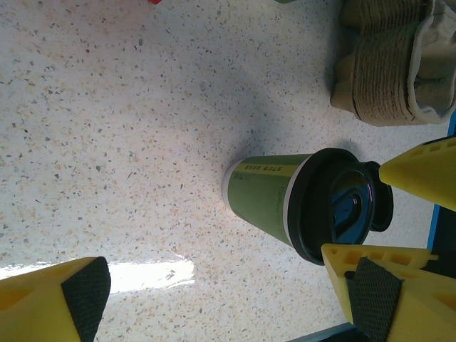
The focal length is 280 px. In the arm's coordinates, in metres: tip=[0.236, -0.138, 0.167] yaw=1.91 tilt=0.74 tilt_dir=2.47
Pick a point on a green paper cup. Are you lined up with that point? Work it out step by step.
Green paper cup: at (311, 201)
Spot straight below the gripper: (110, 196)
Offset right in the image ≈ 0.102 m
Offset up in the image ≈ 0.002 m
Image right, in the arm's axes = (cos(yaw), sin(yaw)) = (cos(1.91), sin(1.91)) = (-0.333, 0.943)
Image up, in the arm's axes = (-sin(yaw), cos(yaw)) = (-0.943, -0.333)
Move = offset right * image right + offset up * image up = 0.102 * (-0.333, 0.943) + 0.002 * (-0.943, -0.333) = (-0.036, 0.096) m
New position = tip + move = (0.236, -0.138) + (-0.036, 0.096) = (0.200, -0.042) m
Length of the move = sqrt((-0.036)^2 + 0.096^2) = 0.103 m
Lined up (within 0.02 m)? 0.103 >= 0.02, so no
